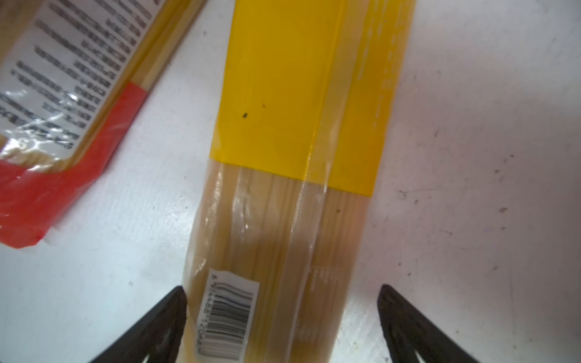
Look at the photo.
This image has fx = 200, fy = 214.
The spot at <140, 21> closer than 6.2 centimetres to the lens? no
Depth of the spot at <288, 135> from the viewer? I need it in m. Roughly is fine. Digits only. 0.09
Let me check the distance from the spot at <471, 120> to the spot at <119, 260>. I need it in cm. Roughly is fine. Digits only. 21
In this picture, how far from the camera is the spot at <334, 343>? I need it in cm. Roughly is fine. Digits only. 12
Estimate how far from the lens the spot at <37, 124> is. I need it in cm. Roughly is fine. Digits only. 9
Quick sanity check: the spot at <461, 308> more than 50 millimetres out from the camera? yes
